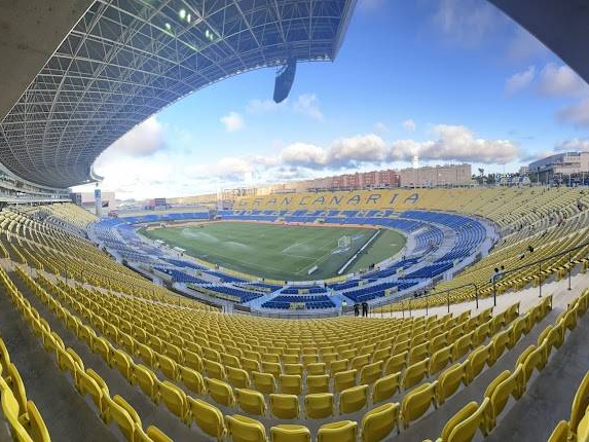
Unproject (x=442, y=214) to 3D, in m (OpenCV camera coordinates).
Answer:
(23.66, -1.04, 46.32)

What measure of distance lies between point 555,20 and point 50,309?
10289 millimetres

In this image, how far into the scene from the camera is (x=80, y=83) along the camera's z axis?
19.5m

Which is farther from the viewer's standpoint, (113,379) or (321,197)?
(321,197)

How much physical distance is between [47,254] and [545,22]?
19.4 meters

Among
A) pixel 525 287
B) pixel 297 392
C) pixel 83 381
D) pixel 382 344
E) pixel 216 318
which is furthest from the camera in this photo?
pixel 216 318

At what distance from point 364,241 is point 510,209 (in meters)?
18.1

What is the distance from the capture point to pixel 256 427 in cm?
276

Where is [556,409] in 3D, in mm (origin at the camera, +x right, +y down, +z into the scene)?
(2815, 2024, 3097)

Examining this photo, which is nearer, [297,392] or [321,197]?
[297,392]

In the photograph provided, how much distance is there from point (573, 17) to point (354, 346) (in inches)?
244

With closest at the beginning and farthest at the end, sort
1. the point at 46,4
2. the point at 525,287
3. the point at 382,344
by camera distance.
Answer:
the point at 46,4
the point at 382,344
the point at 525,287

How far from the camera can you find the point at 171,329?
285 inches

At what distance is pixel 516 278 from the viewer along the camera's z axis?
36.1ft

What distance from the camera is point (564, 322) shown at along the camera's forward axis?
13.5 feet

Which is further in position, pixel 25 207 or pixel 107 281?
pixel 25 207

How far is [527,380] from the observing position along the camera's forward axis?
3.45 m

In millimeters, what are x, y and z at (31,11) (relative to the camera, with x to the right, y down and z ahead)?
(-2596, -2067, 2941)

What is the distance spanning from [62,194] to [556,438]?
309ft

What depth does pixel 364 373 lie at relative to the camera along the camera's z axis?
14.6 feet

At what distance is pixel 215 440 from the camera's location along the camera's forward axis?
3.18 metres

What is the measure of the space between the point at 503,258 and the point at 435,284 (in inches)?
181

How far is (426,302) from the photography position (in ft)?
42.4
